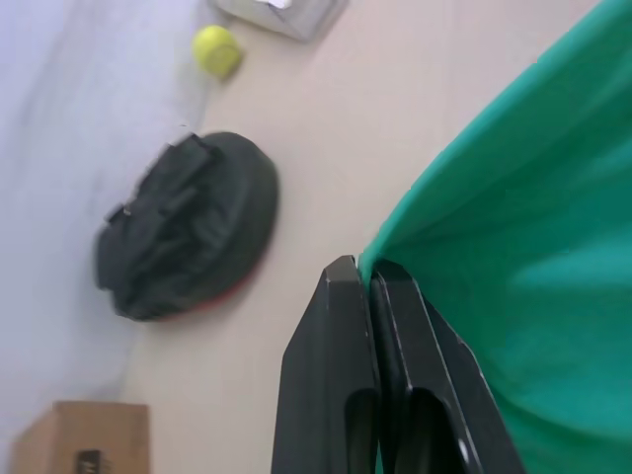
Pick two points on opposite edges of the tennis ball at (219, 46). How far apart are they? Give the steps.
Physical size ~ 7.1 cm
Edges: (199, 68), (232, 34)
Size in the image = sqrt((232 - 199)**2 + (68 - 34)**2) = 47 px
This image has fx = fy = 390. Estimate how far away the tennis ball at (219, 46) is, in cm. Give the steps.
Distance = focal length * physical size / size in the image = 390 * 7.1 / 47 = 58.9 cm
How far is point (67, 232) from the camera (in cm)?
45.8
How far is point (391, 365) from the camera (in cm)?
6.1
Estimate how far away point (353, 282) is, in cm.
7.4
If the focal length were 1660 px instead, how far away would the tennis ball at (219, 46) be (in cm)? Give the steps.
Distance = focal length * physical size / size in the image = 1660 * 7.1 / 47 = 250.8 cm
